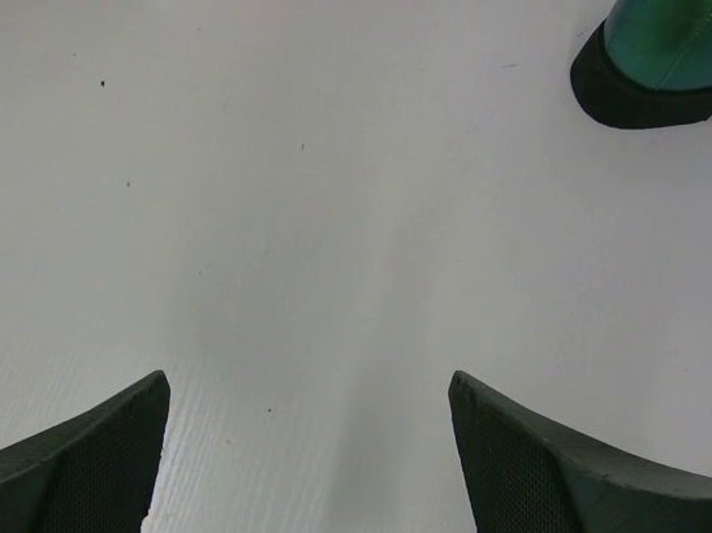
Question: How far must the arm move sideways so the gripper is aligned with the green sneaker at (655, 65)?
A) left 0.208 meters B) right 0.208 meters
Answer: B)

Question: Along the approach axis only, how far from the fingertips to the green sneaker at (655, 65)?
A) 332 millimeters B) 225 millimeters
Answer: B)

